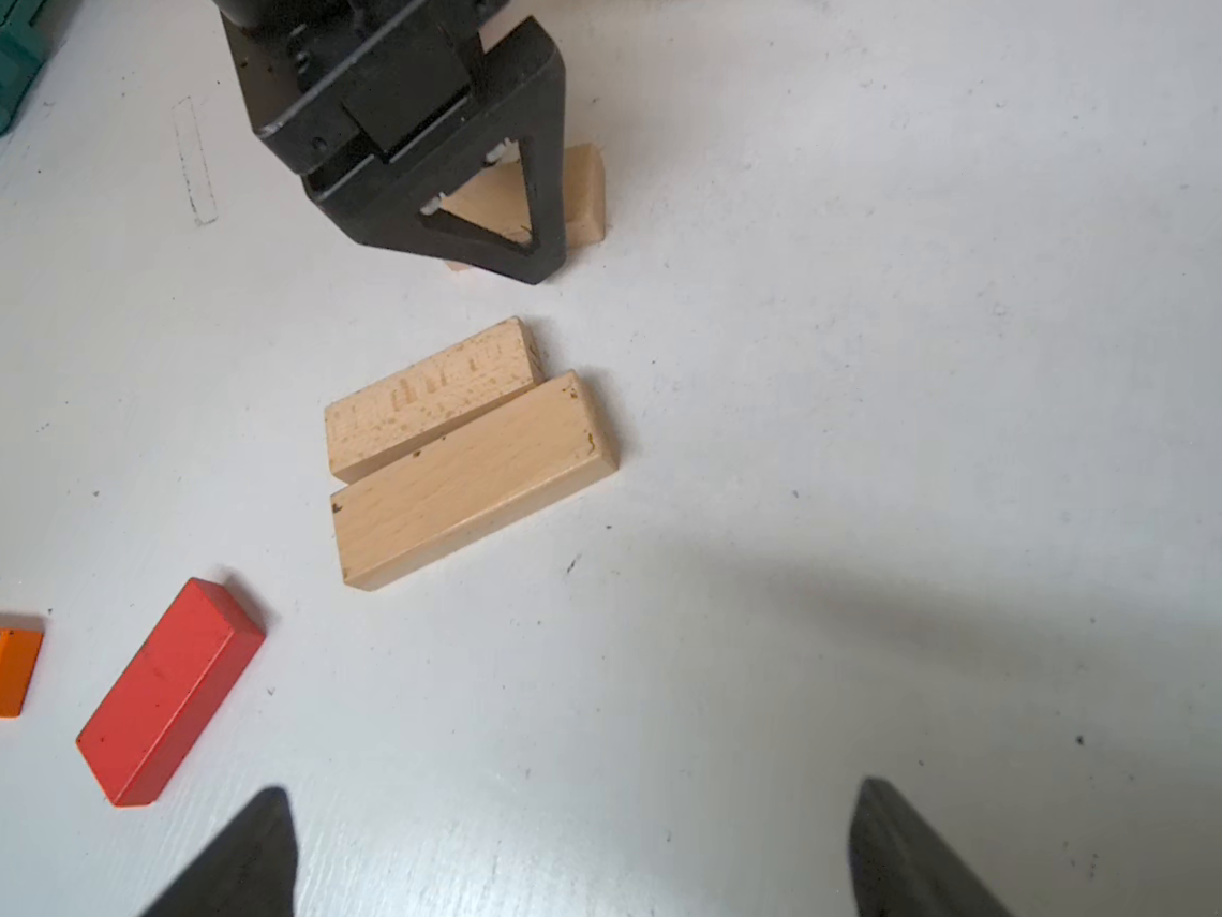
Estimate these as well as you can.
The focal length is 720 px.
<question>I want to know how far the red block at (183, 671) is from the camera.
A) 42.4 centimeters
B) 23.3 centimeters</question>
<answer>B) 23.3 centimeters</answer>
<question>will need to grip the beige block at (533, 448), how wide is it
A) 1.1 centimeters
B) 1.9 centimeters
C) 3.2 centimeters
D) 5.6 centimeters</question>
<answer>C) 3.2 centimeters</answer>
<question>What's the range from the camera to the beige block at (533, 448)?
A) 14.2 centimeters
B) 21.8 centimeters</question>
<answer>B) 21.8 centimeters</answer>
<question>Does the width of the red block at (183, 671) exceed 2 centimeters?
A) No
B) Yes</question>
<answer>B) Yes</answer>
